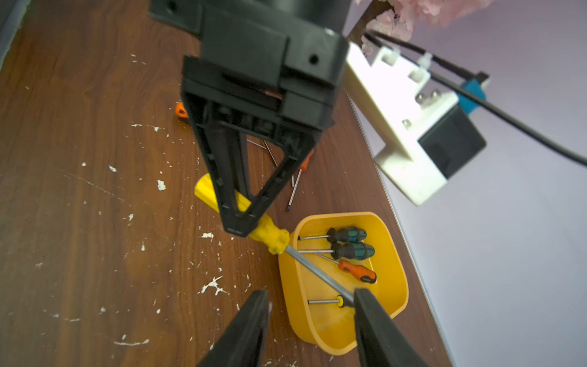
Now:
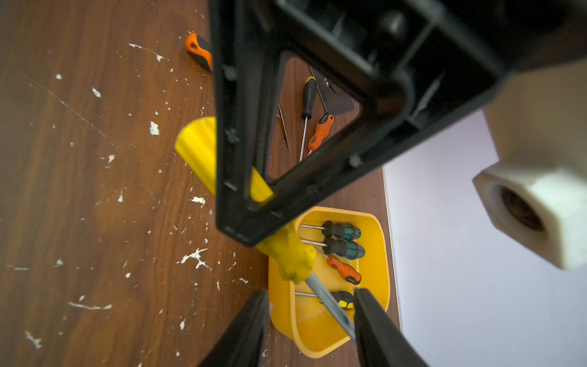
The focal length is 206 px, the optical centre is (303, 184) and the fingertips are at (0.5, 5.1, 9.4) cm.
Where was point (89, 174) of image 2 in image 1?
[116, 233]
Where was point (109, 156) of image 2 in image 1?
[129, 215]
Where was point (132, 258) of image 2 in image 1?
[159, 296]
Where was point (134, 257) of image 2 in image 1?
[161, 294]
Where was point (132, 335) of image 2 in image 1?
[169, 363]
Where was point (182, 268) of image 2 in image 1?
[203, 297]
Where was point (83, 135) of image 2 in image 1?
[107, 203]
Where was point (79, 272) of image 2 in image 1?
[118, 315]
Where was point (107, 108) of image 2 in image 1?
[122, 178]
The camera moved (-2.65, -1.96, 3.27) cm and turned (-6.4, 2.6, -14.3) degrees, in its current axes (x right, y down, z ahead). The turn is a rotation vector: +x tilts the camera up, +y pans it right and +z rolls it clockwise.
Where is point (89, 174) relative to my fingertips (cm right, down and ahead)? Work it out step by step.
Same point in image 1: (116, 233)
Lens distortion: small, but non-square pixels can throw off triangulation
Depth ~ 18.7 cm
Right of the camera ~ -19.6 cm
Down from the camera ~ -0.9 cm
Offset = (right, down, depth) - fingertips = (-19.6, -0.9, 18.7) - (0.5, 5.1, 9.4) = (-20.1, -6.0, 9.3) cm
If I closed now, would that point be between the fingertips? no
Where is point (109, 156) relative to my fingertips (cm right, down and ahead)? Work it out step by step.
Same point in image 1: (129, 215)
Lens distortion: small, but non-square pixels can throw off triangulation
Depth ~ 20.0 cm
Right of the camera ~ -19.0 cm
Down from the camera ~ -2.6 cm
Offset = (right, down, depth) - fingertips = (-19.0, -2.6, 20.0) - (0.5, 5.1, 9.4) = (-19.5, -7.7, 10.6) cm
If I closed now, would that point be between the fingertips? no
